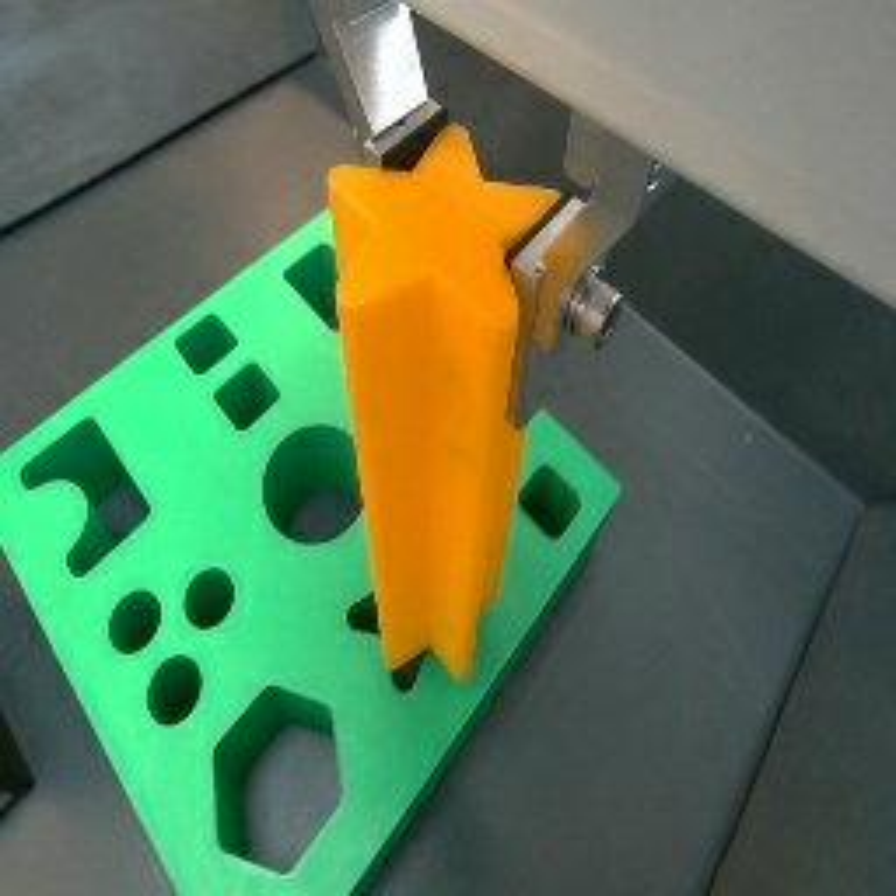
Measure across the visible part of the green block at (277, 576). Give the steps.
Actual span ≈ 23.0 cm
Edges: (80, 400), (461, 740)
Apparent span = √((461 − 80)² + (740 − 400)²) = 511 px
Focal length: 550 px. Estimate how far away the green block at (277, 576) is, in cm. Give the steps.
Depth = focal length × actual span ÷ apparent span = 550 × 23.0 ÷ 511 = 24.8 cm
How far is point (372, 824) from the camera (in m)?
0.208
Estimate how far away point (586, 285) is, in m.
0.111
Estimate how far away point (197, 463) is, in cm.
27.0
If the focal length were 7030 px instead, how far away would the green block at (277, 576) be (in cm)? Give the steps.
Depth = focal length × actual span ÷ apparent span = 7030 × 23.0 ÷ 511 = 316.4 cm
